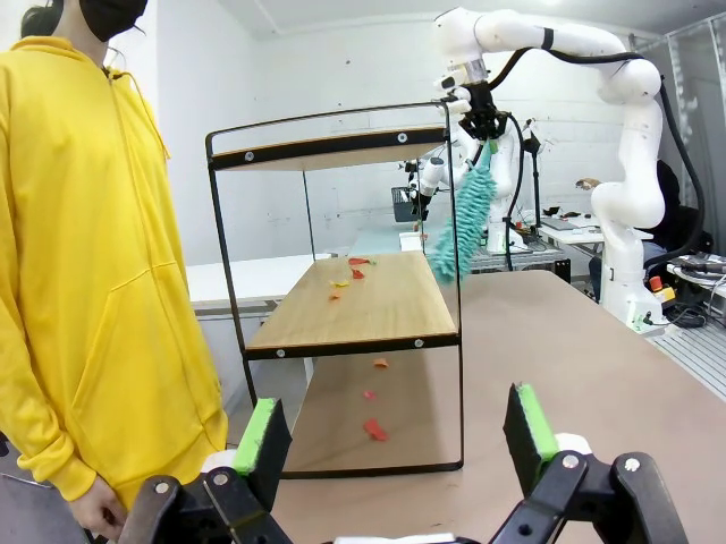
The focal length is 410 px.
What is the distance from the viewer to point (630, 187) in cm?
84.3

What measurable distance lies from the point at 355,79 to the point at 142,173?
3.343m

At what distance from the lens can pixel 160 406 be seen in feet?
1.664

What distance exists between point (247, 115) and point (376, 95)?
45.49 inches

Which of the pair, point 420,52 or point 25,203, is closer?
point 25,203

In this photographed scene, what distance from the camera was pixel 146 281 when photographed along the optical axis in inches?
20.29

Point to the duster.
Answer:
(459, 221)

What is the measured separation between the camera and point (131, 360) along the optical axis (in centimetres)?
47.1

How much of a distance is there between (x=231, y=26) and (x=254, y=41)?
2.074ft

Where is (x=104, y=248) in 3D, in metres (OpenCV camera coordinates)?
(-0.322, -0.037, 0.442)

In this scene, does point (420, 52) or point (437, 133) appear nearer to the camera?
point (437, 133)

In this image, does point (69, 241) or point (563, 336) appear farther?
point (563, 336)

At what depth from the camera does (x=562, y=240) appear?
2000 mm

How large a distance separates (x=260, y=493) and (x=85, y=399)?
16.81 inches

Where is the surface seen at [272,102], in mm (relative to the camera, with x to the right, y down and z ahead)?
(-828, -1605, 3465)

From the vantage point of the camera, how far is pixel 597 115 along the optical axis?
3.415 meters

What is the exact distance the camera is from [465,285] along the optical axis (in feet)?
3.487

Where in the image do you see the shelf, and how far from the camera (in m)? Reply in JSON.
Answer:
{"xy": [374, 307], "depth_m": 0.455}

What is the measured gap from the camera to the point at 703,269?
1011mm
